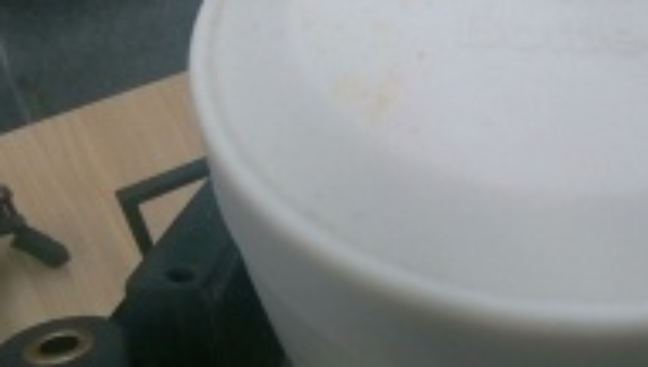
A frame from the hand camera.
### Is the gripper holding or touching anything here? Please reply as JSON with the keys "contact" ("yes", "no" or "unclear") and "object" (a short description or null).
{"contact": "unclear", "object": null}

### I'd like the distance from the camera to the table at pixel (79,154). Measure in centimetres. Just the number.
67.5

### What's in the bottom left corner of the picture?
A dark round part with a brass-coloured ring

### Estimate depth: the point at pixel (554,154). Measure in centimetres. Just the number.
5.5

### Estimate how far from the lens the point at (235,28) is. Measure in centimetres. Just the number.
6.5

### How far away does the point at (35,117) sit from the point where this was shot? Measure in centimetres. Just the number.
162.9

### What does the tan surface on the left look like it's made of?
It looks like wood, or a wood-grain laminate.

